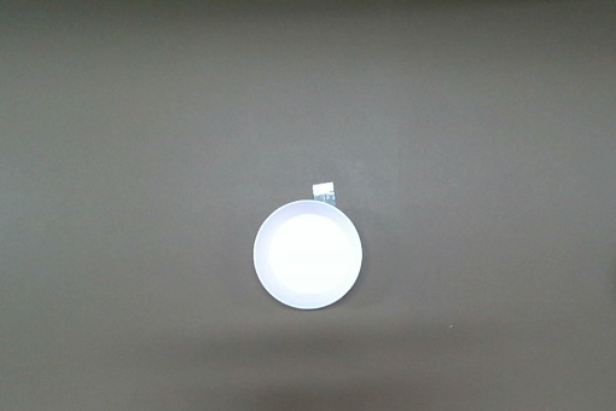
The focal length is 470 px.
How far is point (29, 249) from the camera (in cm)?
55.9
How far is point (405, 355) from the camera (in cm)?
56.7
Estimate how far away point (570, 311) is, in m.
0.560
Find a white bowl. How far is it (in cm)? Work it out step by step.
Position in the image: (308, 254)
Opposite edges: (308, 200), (308, 308)
Size in the image = 308 - 200 = 108 px
Physical size ≈ 12.8 cm
Depth = focal length × physical size / size in the image = 470 × 12.8 / 108 = 55.7 cm
